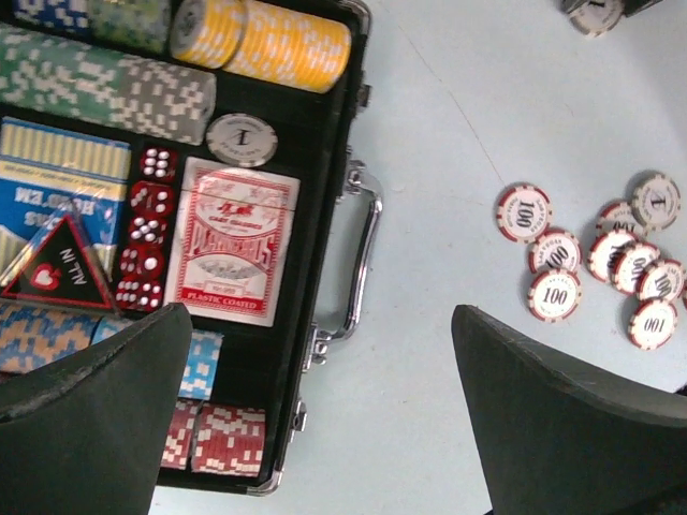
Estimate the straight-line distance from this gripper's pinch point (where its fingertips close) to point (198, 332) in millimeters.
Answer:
142

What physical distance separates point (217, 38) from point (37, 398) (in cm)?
21.9

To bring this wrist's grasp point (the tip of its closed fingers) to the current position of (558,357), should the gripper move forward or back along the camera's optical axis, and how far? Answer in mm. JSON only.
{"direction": "back", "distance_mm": 50}

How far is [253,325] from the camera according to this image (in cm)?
27.6

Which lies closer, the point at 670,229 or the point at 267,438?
the point at 267,438

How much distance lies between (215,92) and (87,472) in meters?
0.228

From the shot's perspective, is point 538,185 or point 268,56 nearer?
point 268,56

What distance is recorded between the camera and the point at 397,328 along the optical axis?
31.9cm

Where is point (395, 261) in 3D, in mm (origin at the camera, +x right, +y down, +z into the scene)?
(35, 3, 314)

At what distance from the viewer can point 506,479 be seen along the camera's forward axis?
0.107m

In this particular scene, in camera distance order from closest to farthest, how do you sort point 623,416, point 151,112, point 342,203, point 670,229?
1. point 623,416
2. point 151,112
3. point 342,203
4. point 670,229

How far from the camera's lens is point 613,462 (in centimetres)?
6.8

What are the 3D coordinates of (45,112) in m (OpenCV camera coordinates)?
(-0.160, -0.078, 0.239)

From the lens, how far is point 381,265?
12.29 inches

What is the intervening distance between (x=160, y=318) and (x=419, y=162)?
0.225m

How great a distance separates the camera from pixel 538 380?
91 mm

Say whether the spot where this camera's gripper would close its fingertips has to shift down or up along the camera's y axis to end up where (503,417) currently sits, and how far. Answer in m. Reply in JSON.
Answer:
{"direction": "down", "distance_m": 0.019}

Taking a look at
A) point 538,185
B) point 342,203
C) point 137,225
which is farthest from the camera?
point 538,185

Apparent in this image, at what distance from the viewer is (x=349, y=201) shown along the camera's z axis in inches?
11.90

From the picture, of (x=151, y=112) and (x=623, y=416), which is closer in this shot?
(x=623, y=416)

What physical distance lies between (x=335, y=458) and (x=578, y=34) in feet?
1.102

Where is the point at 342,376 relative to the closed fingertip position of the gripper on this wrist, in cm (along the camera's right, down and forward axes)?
(0.8, 6.3, 16.7)

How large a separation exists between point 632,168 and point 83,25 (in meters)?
0.362

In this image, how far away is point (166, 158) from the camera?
25.7cm

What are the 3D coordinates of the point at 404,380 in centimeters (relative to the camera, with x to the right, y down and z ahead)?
(4.2, 8.6, 32.4)

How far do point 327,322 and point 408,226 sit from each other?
84 millimetres

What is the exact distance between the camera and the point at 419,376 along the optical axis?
32.6 cm
